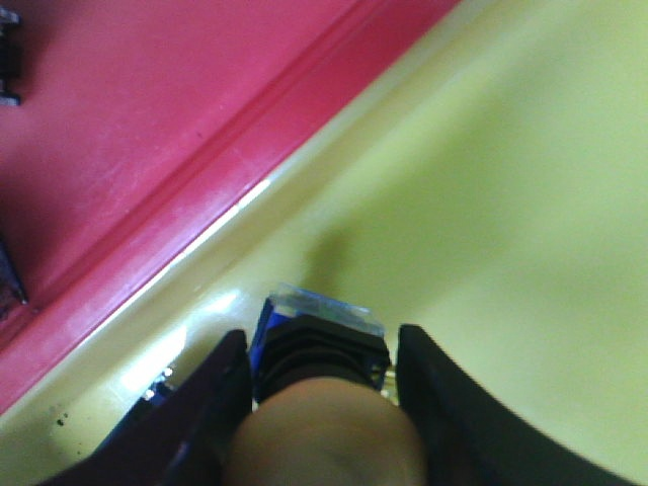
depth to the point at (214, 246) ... 154 millimeters
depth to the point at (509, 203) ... 171 millimeters
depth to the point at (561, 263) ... 173 millimeters
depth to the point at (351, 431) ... 86 millimeters
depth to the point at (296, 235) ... 175 millimeters
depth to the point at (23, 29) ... 169 millimeters
